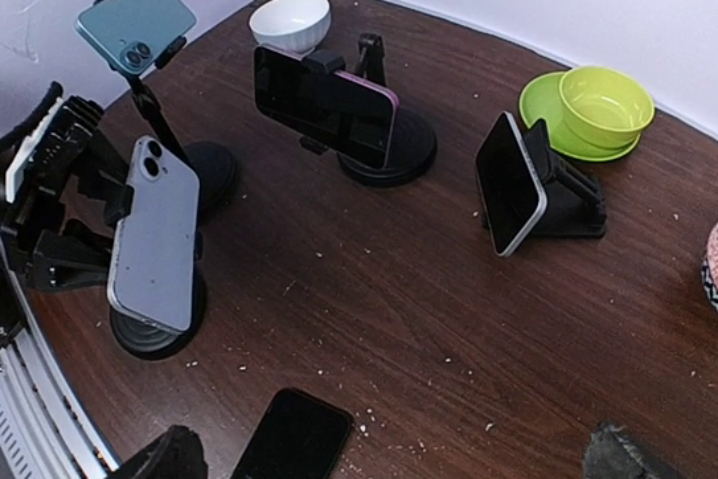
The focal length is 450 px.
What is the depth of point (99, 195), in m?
0.31
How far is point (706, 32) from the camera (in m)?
0.41
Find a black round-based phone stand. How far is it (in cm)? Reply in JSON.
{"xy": [411, 156], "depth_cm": 47.5}
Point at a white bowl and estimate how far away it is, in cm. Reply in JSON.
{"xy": [296, 8], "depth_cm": 62.2}
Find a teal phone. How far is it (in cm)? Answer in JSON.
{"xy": [138, 21], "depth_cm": 31.1}
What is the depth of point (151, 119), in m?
0.39
